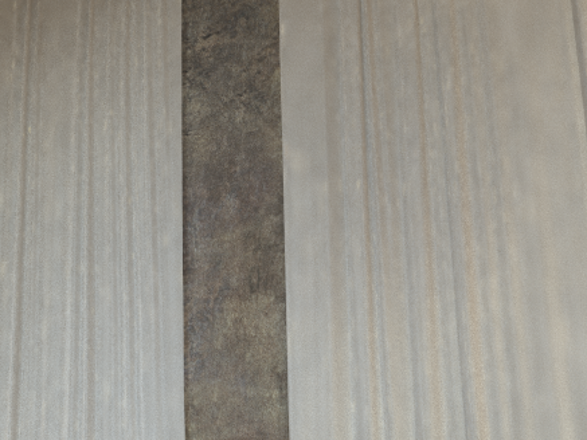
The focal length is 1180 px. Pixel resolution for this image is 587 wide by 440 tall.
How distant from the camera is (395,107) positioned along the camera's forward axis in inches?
404

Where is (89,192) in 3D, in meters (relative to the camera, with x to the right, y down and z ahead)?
(-1.86, -0.25, 10.76)

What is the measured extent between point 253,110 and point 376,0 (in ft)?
4.75

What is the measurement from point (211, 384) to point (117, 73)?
321 centimetres

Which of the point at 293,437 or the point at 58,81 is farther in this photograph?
the point at 58,81

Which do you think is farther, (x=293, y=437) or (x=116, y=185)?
(x=116, y=185)

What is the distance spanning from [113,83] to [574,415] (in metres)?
5.23

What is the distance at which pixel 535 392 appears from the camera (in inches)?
352

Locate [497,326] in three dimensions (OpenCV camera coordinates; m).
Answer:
(1.59, 0.84, 9.23)

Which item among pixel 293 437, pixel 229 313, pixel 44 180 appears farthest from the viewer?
pixel 44 180

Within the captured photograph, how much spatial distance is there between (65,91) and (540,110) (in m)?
4.45

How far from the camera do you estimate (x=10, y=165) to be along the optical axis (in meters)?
11.2

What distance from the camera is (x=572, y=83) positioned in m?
9.82

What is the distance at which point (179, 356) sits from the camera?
32.6ft

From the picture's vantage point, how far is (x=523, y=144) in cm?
973

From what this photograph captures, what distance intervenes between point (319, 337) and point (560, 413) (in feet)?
6.62

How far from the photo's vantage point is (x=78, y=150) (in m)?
11.0

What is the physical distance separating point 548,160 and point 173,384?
3567 mm

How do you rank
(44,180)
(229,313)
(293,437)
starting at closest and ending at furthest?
1. (293,437)
2. (229,313)
3. (44,180)

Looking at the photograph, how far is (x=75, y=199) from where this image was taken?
10777 mm

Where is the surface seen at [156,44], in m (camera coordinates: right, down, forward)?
(-1.29, -1.63, 11.22)

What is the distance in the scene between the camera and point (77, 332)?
1028 cm

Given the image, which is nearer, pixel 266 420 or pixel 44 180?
pixel 266 420
